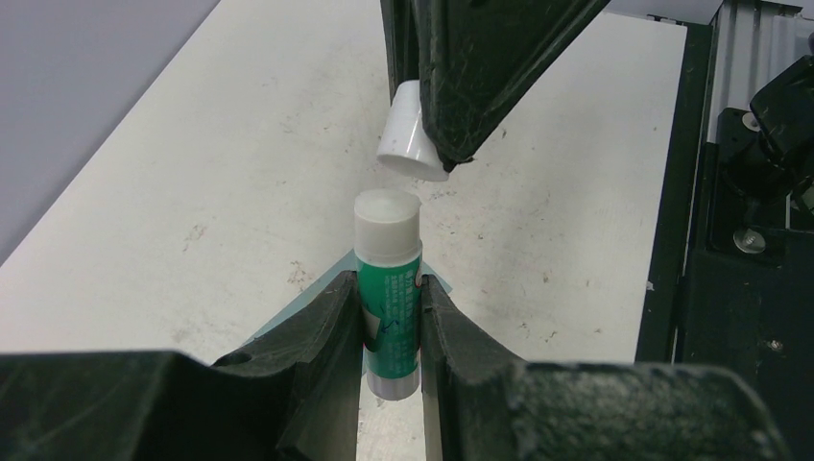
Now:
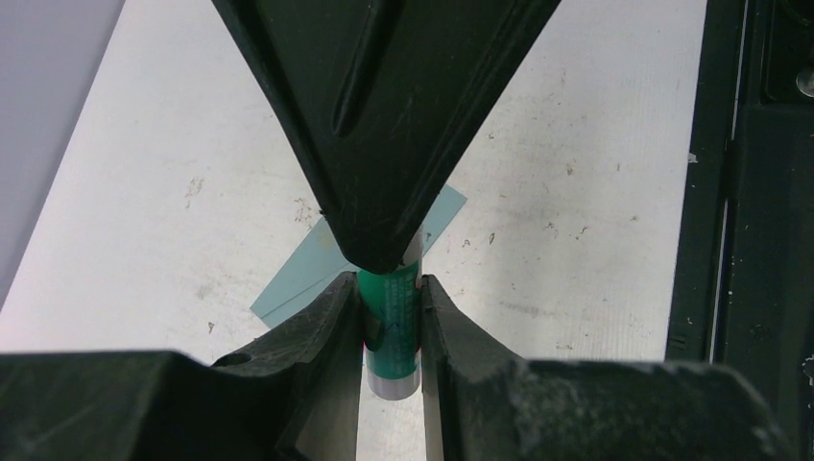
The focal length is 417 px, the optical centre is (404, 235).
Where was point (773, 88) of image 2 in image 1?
[715, 239]
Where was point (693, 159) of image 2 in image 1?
[650, 287]
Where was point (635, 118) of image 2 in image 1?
[605, 243]
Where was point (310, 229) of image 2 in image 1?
[301, 291]
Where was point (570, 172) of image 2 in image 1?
[546, 280]
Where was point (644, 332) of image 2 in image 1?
hidden
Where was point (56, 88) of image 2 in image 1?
[87, 120]
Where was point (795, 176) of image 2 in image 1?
[732, 315]
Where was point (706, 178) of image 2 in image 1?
[661, 305]
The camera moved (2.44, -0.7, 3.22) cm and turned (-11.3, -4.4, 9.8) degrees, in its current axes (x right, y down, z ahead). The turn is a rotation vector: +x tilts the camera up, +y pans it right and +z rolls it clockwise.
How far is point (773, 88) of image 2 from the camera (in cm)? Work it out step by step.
In image 1: (715, 239)
Lens distortion: small
With the camera's turn undone = (715, 239) rotated by (11.3, 4.4, -9.8) degrees = (767, 92)
Disparity in x = 767 − 773 = -6 px, too small to triangulate
Depth ≈ 36.2 cm
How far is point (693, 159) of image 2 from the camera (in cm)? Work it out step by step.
In image 1: (650, 287)
Lens distortion: small
With the camera's turn undone = (650, 287) rotated by (11.3, 4.4, -9.8) degrees = (695, 157)
Disparity in x = 695 − 693 = 2 px, too small to triangulate
Depth ≈ 36.9 cm
